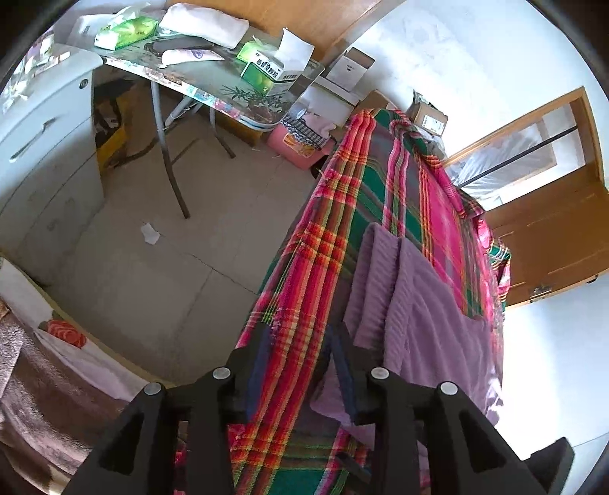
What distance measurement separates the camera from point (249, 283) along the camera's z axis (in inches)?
33.58

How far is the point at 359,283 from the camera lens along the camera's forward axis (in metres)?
0.165

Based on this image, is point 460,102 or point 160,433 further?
point 460,102

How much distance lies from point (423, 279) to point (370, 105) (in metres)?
1.157

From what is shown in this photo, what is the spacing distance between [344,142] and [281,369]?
253 millimetres

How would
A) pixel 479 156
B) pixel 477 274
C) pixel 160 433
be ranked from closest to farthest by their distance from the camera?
1. pixel 160 433
2. pixel 477 274
3. pixel 479 156

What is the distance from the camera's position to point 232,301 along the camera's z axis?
797mm

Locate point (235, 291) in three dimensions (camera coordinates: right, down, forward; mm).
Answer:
(-241, 91, 813)

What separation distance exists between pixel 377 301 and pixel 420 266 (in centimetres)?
7.1

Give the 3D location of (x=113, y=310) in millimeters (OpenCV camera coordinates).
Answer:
(-606, 144, 554)

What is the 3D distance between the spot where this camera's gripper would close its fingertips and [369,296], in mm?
53

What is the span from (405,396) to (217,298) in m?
0.784

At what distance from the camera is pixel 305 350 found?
0.128 m

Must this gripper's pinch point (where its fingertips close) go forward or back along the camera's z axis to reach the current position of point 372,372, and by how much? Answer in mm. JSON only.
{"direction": "back", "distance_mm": 57}

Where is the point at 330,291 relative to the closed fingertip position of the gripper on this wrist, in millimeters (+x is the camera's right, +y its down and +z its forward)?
(19, -18, 21)

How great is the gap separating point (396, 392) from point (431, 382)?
0.138m

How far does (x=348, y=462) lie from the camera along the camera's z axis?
106 mm

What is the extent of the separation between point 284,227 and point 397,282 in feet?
2.885

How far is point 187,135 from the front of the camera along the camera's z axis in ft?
2.756

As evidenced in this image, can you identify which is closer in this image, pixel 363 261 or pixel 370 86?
pixel 363 261

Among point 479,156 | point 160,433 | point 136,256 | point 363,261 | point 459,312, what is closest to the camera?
point 160,433

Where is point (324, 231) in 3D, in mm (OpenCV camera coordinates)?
(17, -25, 170)

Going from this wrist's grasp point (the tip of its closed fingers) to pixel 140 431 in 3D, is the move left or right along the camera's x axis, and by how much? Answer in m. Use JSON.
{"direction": "left", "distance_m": 0.053}

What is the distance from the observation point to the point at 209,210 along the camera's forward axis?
0.842 metres

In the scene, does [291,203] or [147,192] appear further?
[291,203]

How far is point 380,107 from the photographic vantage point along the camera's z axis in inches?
37.09

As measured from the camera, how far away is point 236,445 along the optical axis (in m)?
0.088
